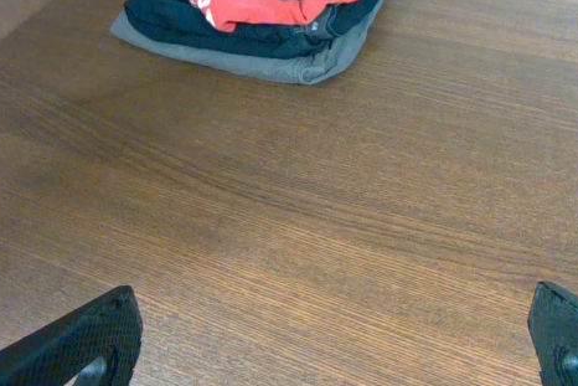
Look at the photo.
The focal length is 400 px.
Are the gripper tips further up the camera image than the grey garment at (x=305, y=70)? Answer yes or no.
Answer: no
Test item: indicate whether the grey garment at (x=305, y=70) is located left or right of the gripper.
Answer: left
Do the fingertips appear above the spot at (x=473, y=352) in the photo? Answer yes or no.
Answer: yes
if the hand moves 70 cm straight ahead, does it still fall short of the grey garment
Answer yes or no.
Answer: no
